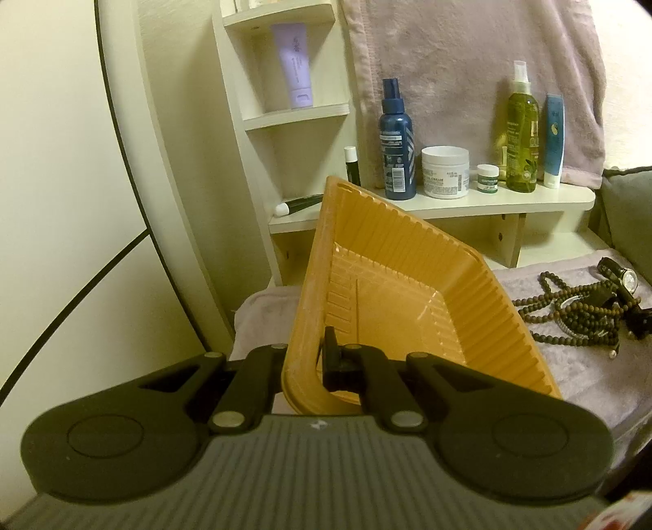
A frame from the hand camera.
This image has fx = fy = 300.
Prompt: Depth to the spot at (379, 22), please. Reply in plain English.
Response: Looks like 0.292 meters.

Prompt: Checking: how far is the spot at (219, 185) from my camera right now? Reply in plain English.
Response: Roughly 0.448 meters from the viewpoint.

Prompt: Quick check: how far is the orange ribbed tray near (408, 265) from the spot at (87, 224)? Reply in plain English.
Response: They're about 0.411 meters apart.

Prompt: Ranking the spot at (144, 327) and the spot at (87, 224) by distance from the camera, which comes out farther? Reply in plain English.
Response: the spot at (144, 327)

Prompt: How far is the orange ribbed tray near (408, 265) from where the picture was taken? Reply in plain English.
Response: About 0.346 meters.

